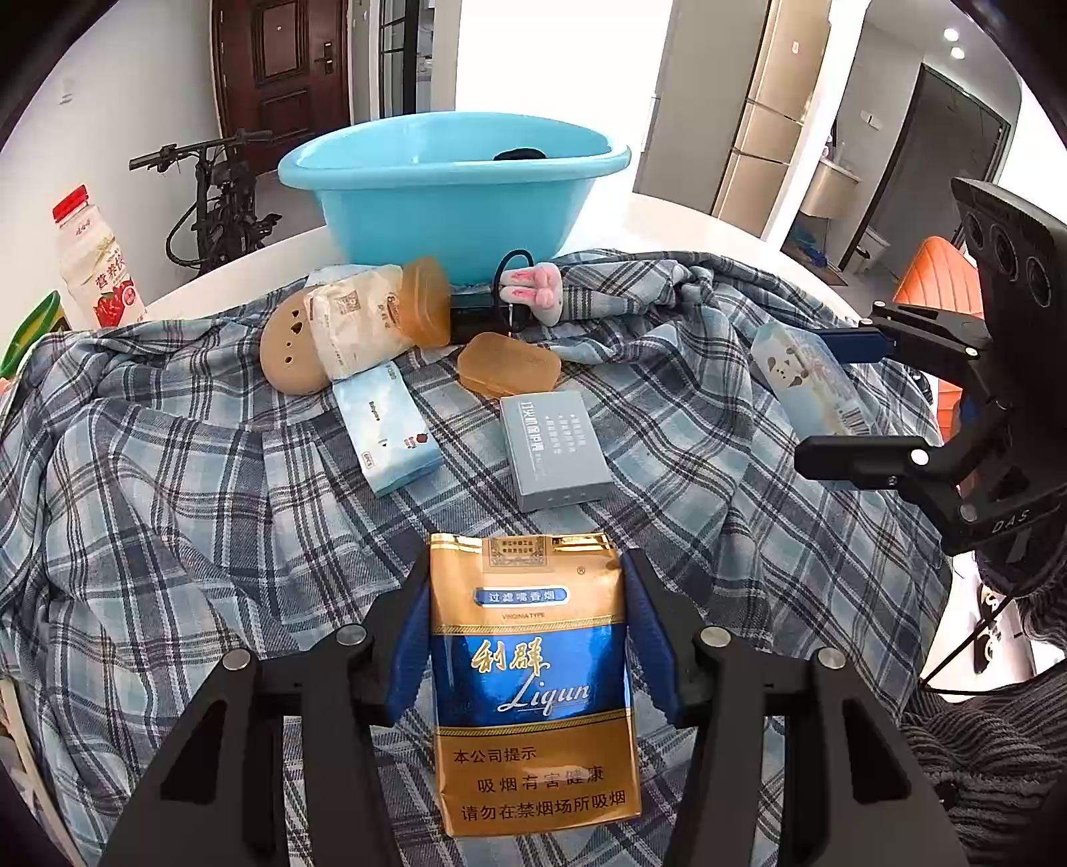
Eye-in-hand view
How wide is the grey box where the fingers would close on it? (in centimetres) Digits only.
4.8

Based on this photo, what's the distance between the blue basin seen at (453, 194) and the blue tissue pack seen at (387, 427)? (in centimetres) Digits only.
14.8

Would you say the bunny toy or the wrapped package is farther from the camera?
bunny toy

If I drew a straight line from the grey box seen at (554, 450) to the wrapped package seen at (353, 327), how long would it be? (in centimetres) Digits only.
13.4

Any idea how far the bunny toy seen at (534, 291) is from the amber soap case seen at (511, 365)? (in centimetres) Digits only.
5.6

